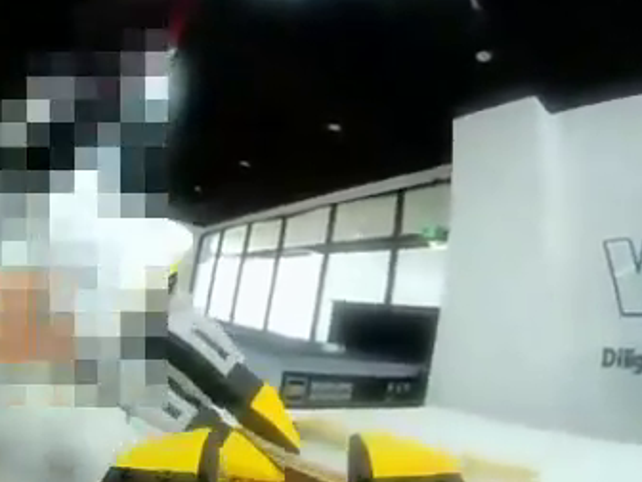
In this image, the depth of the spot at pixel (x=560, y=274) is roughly 2.27 m.
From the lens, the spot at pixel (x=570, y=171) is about 2.36 m away.
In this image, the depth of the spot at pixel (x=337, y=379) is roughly 2.07 m.
